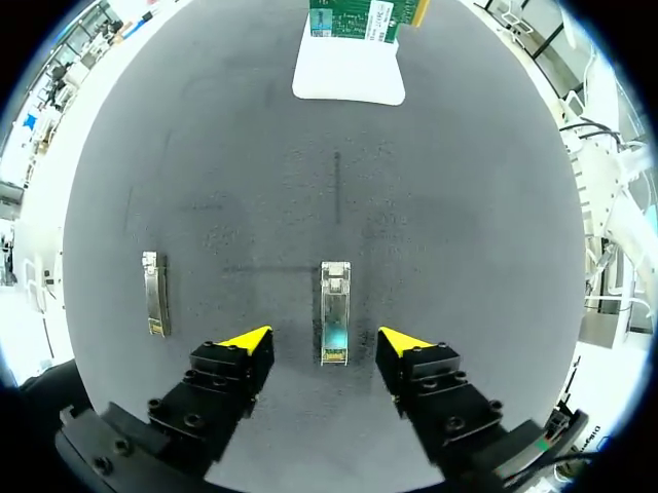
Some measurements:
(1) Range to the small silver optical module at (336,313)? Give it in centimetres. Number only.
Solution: 11.2
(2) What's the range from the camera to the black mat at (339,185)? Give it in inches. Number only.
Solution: 4.7
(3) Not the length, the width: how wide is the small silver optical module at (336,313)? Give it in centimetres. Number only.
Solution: 1.5
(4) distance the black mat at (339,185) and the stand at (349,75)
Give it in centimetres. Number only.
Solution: 9.1
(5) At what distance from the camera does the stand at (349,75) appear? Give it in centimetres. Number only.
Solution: 12.0
